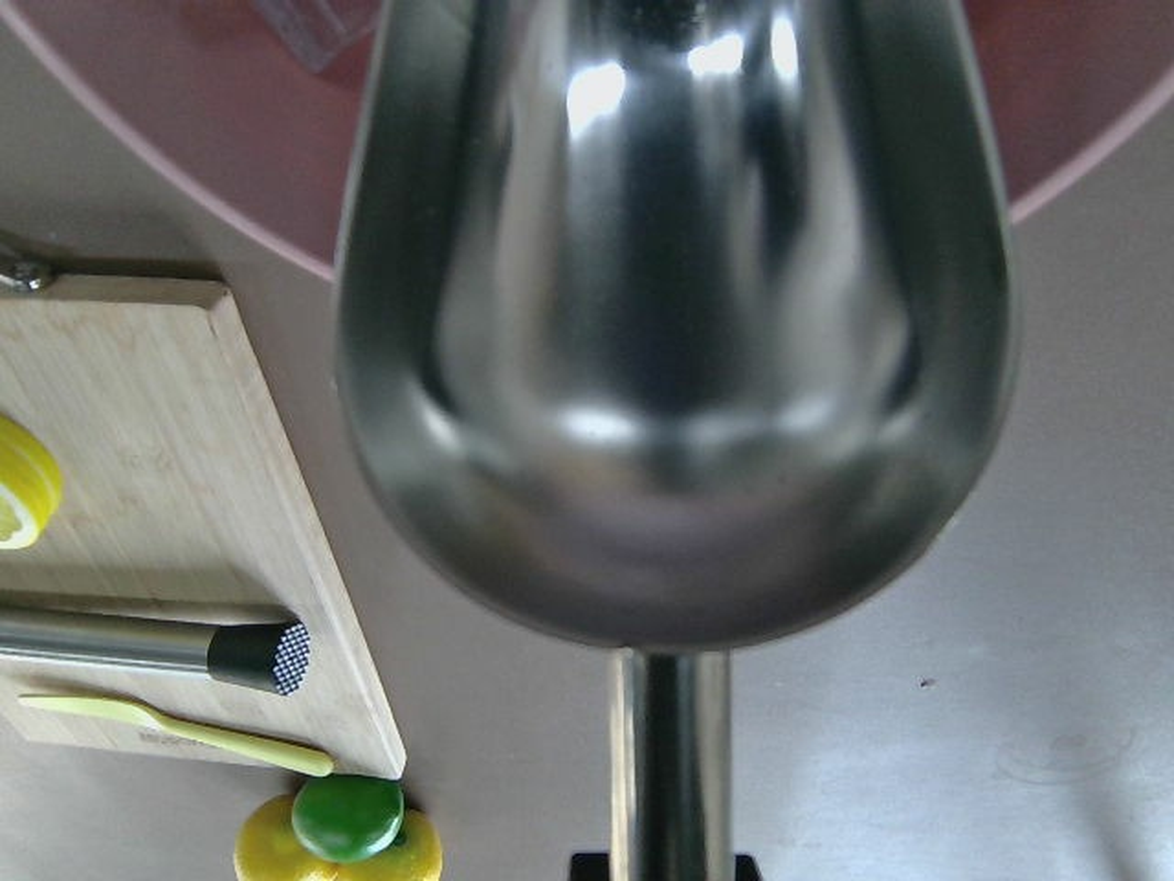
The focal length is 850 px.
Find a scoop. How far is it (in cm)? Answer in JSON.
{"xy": [679, 316], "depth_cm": 11.8}
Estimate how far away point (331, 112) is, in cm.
16.7
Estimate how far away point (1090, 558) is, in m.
0.324
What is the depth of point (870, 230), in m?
0.122
